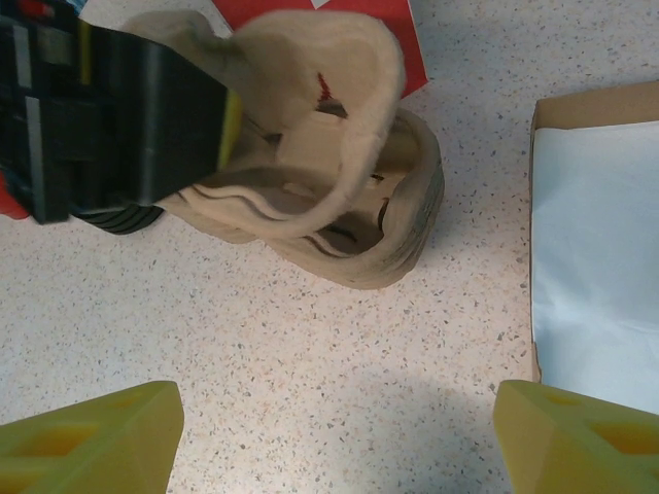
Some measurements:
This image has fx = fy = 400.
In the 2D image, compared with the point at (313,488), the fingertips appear higher.
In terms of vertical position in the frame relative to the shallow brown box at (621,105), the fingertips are further down.
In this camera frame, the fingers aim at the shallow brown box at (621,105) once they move up.
